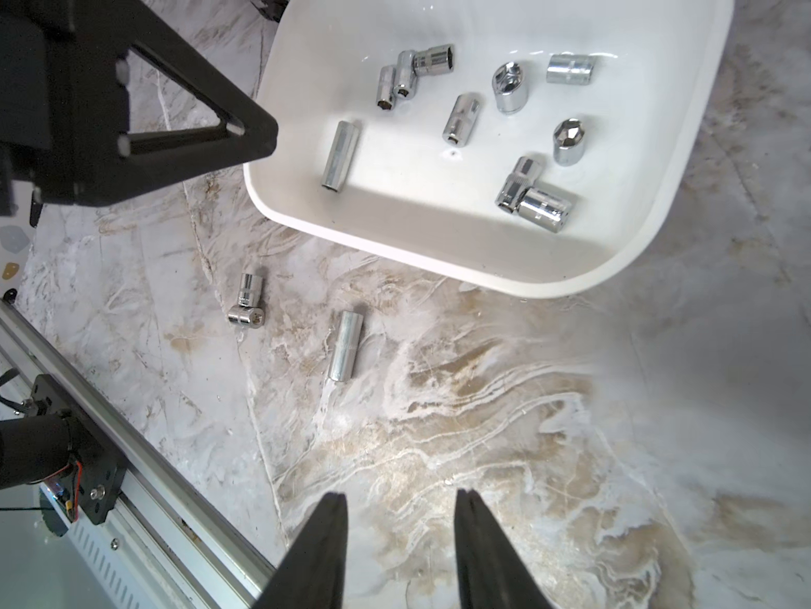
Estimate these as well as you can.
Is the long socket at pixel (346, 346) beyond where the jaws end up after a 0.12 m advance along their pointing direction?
yes
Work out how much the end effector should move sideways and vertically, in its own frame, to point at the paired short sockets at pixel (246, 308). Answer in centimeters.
Go 13.5 cm to the left and 4.5 cm down.
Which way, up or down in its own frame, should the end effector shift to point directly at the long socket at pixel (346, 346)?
For pointing at the long socket at pixel (346, 346), the required vertical shift in the gripper's own frame is down.
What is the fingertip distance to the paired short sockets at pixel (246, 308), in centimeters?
25.0 cm away.
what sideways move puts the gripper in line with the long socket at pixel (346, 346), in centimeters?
About 4.4 cm to the left, I think.
